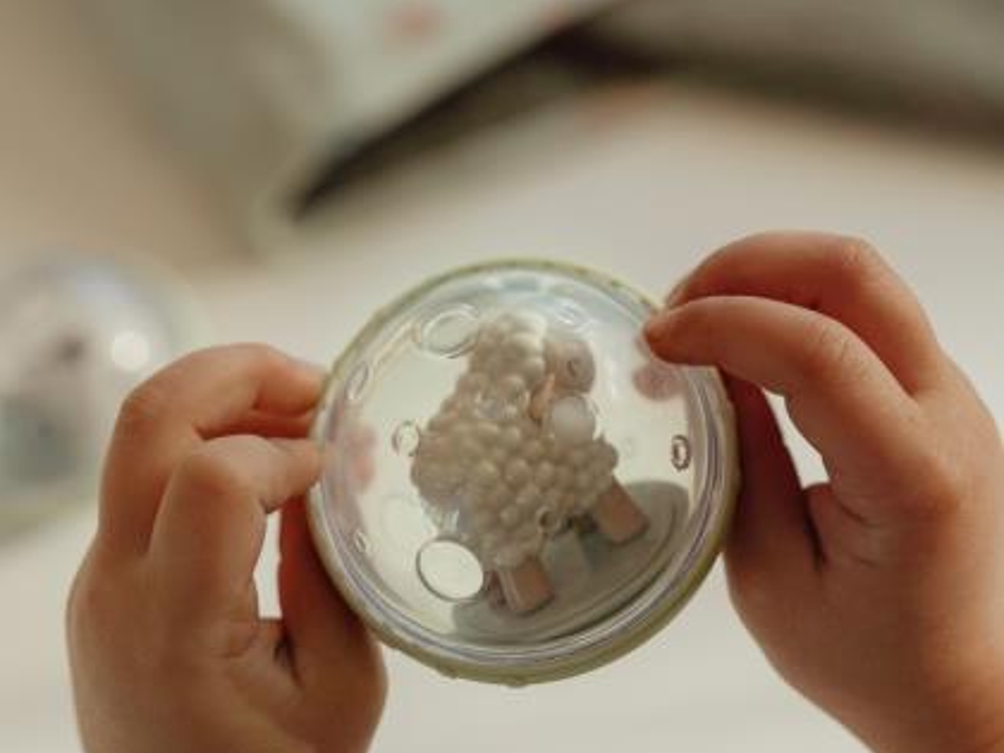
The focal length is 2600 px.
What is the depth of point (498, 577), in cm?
42.1
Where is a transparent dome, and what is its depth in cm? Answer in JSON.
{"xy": [519, 472], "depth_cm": 41.0}
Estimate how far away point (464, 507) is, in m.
0.417
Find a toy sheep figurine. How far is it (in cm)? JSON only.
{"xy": [522, 455], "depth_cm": 41.1}
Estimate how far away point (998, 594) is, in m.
0.428
